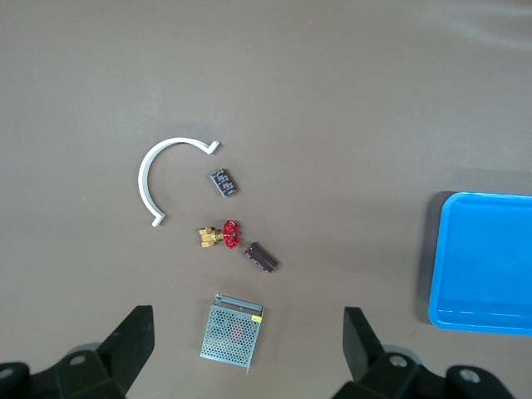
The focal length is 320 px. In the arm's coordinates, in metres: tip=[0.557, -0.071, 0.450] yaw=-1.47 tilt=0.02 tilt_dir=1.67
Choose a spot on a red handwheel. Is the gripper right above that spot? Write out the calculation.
Red handwheel: pixel (231, 230)
Where the gripper would land: (269, 214)
Gap right in the image ≈ -0.068 m
Gap up in the image ≈ -0.023 m
Image right, in the arm's axes = (cos(yaw), sin(yaw)) = (cos(-1.47), sin(-1.47)) = (0.101, -0.995)
Image up, in the arm's axes = (-sin(yaw), cos(yaw)) = (0.995, 0.101)
Move = gap right · image right + gap up · image up = -0.068 · (0.101, -0.995) + (-0.023) · (0.995, 0.101) = (-0.030, 0.065) m
New position = tip + move = (0.557, -0.071) + (-0.030, 0.065) = (0.527, -0.006) m
Distance to move = √((-0.030)² + 0.065²) = 0.072 m
Lined up (within 0.02 m)? 0.072 ≥ 0.02, so no
